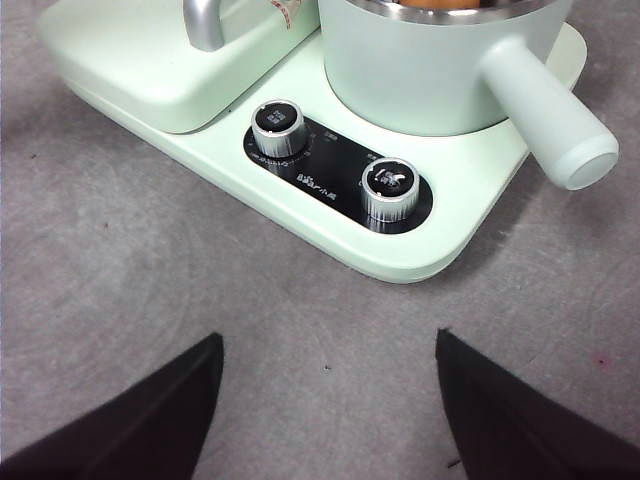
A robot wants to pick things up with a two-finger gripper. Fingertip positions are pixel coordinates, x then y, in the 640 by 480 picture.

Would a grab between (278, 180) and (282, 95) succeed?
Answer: Yes

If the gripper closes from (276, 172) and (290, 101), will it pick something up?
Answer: Yes

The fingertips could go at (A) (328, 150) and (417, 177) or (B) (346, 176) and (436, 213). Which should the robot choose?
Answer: B

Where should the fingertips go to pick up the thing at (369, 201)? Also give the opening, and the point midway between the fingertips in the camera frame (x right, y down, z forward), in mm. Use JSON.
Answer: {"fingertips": [[344, 193], [436, 199]], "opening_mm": 54, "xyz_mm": [37, -25, 269]}

